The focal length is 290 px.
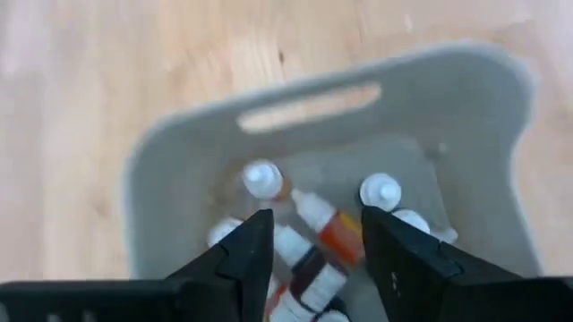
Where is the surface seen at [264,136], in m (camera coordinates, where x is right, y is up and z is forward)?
(-0.013, 0.015, 0.158)

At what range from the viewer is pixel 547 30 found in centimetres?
16.4

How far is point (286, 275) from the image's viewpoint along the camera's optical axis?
14.3 cm

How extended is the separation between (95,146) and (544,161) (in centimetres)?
26.9

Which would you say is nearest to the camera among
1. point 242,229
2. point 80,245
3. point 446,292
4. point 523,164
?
point 446,292

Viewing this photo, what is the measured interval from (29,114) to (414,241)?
0.847 feet

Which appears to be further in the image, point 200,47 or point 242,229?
point 200,47

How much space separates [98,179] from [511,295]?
0.214m

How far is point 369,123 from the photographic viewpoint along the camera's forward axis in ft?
0.522

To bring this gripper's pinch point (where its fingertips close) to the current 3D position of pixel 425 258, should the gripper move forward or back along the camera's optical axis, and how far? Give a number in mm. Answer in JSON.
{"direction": "back", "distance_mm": 43}

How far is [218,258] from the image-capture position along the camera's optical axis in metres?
0.067

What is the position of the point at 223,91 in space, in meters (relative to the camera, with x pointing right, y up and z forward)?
(-0.042, 0.047, 0.186)

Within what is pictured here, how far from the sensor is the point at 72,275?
7.06 inches

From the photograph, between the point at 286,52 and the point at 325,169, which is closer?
the point at 325,169

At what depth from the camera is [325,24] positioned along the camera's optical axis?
184 mm

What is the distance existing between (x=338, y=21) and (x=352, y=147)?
84mm

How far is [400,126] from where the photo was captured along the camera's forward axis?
0.523 feet

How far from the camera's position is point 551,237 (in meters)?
0.147

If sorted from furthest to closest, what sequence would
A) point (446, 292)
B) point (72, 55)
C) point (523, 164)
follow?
1. point (72, 55)
2. point (523, 164)
3. point (446, 292)

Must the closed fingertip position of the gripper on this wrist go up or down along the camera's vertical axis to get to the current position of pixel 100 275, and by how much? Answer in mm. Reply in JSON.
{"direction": "down", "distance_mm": 49}

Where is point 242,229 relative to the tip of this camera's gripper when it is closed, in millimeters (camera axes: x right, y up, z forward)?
(-24, 0, -25)

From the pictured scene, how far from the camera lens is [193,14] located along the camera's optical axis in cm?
19.9

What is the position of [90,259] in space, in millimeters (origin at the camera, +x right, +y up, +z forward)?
(-124, -59, 179)

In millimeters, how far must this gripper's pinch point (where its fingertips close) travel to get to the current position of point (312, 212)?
38

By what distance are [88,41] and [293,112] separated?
161 mm

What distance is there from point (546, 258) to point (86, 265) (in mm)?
259
